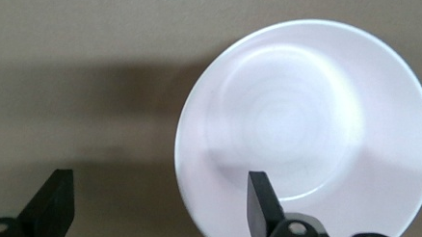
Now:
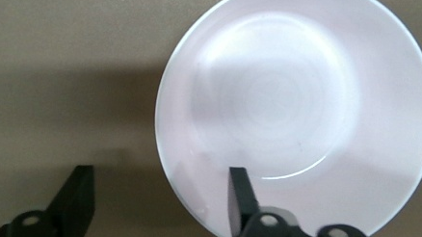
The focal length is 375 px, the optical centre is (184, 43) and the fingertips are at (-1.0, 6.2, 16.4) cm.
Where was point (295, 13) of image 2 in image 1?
[304, 45]
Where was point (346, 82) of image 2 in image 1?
[351, 110]
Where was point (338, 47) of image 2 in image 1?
[345, 77]
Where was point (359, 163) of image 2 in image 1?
[367, 181]
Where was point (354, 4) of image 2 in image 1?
[360, 43]
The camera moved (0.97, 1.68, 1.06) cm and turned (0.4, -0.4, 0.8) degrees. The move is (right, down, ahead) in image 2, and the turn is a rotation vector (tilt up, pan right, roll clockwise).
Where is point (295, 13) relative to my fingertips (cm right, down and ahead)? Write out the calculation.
In image 1: (304, 45)
Lens distortion: small
Without the rotation = (304, 45) rotated by (-0.4, 0.4, -0.8) degrees = (307, 46)
Parallax in y = 46 - 13 = 33 px
Pixels from centre = 46 - 43 = 3 px
Depth = (focal length × move down - pixels from centre × move ahead) / parallax = (375 × 1.68 - 3 × 1.06) / 33 = (630 - 3.18) / 33 = 626.82 / 33 = 19.0 cm
Right of the camera = (x - centre x) × depth / focal length = (295 - 184) × 19.0 / 375 = 5.6 cm
Down from the camera = (y - centre y) × depth / focal length = (13 - 43) × 19.0 / 375 = -1.5 cm
Offset = (right, down, depth) - fingertips = (5.6, -1.5, 19.0) - (-1.0, 6.2, 16.4) = (6.6, -7.7, 2.6) cm
Between the fingers? no
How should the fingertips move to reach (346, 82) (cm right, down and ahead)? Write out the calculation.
In image 1: (351, 110)
Lens distortion: small
Without the rotation = (351, 110) rotated by (-0.4, 0.4, -0.8) degrees = (355, 111)
Parallax in y = 111 - 82 = 29 px
Pixels from centre = 111 - 43 = 68 px
Depth = (focal length × move down - pixels from centre × move ahead) / parallax = (375 × 1.68 - 68 × 1.06) / 29 = (630 - 72.08) / 29 = 557.92 / 29 = 19.2 cm
Right of the camera = (x - centre x) × depth / focal length = (346 - 184) × 19.2 / 375 = 8.3 cm
Down from the camera = (y - centre y) × depth / focal length = (82 - 43) × 19.2 / 375 = 2.0 cm
Offset = (right, down, depth) - fingertips = (8.3, 2.0, 19.2) - (-1.0, 6.2, 16.4) = (9.3, -4.2, 2.8) cm
Between the fingers? no
